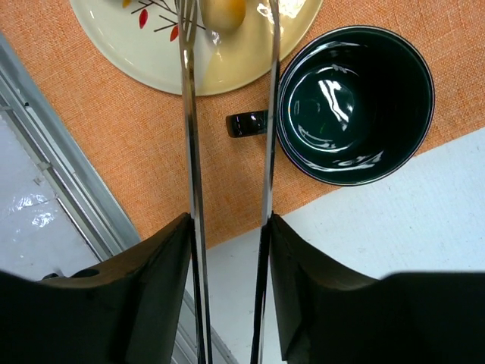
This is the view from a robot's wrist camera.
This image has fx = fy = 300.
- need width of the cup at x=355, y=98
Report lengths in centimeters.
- 8.4 cm
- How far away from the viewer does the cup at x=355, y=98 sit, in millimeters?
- 233 mm
